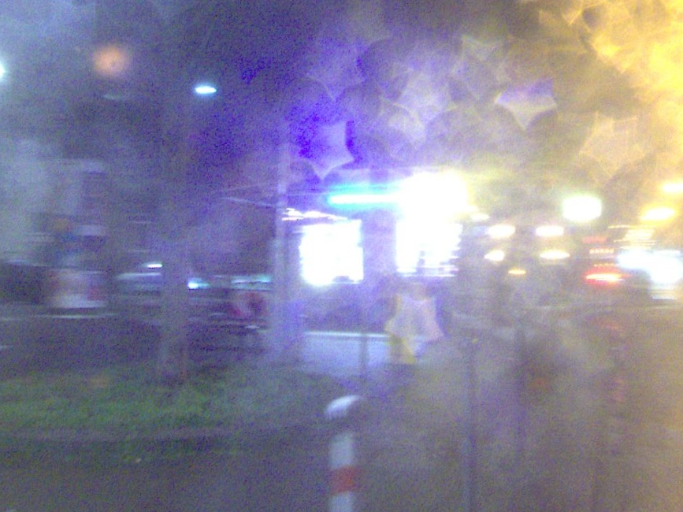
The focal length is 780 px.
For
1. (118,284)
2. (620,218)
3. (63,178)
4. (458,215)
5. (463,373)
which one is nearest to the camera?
(463,373)

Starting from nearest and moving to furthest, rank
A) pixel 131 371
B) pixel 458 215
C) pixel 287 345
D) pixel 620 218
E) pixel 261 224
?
pixel 131 371
pixel 287 345
pixel 458 215
pixel 261 224
pixel 620 218

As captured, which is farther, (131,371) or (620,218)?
(620,218)

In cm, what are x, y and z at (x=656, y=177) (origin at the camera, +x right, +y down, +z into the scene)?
(2787, -669, 7015)

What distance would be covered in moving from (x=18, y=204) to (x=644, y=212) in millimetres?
53403

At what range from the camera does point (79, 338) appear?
518 inches

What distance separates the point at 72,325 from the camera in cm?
1525

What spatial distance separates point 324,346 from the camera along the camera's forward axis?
12267 millimetres

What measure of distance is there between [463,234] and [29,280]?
17082mm

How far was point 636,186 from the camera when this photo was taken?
71.2 m

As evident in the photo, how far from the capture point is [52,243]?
18.9 metres

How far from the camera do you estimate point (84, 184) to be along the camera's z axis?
18915 millimetres

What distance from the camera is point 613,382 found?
974 centimetres

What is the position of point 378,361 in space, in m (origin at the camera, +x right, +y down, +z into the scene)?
(0.50, 1.38, 10.79)

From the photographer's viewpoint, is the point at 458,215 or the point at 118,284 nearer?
the point at 458,215

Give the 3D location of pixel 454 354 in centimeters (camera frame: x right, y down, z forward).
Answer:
(162, 136, 1135)

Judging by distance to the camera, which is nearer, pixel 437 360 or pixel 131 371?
pixel 131 371

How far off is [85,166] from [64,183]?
2.12 ft

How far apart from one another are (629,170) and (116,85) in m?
68.8

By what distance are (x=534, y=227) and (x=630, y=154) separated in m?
42.4

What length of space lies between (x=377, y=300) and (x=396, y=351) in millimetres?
1527

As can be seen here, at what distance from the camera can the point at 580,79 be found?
133 feet

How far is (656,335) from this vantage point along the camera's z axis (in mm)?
15814
